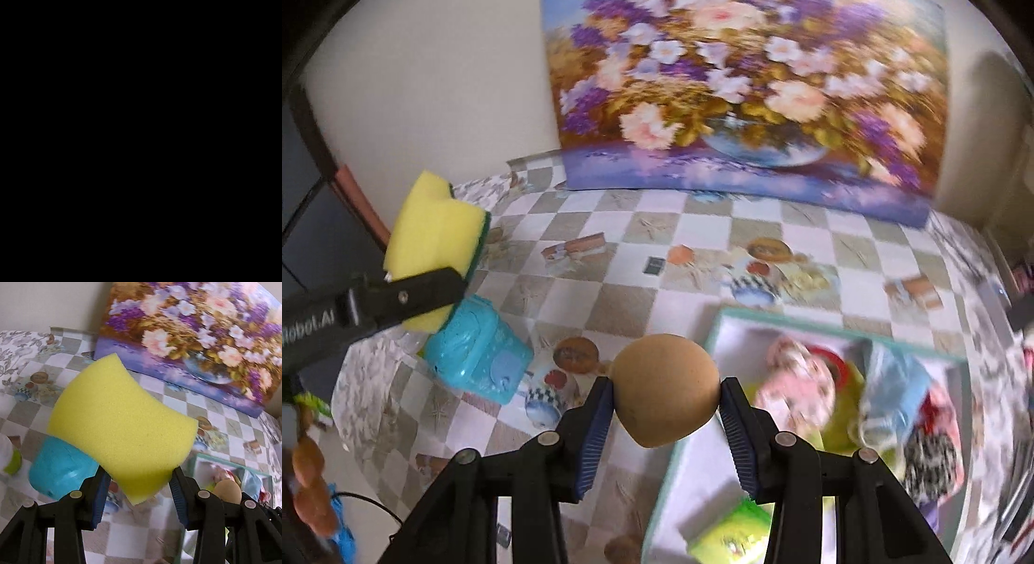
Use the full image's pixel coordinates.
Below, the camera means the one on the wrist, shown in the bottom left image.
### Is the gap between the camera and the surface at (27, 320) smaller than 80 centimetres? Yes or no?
yes

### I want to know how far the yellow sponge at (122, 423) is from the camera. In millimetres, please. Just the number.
101

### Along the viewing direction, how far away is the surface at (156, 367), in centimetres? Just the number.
41.1

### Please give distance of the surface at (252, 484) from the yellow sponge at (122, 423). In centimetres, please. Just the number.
35.7

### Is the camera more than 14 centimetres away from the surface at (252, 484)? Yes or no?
yes

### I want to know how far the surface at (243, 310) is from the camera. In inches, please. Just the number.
10.8

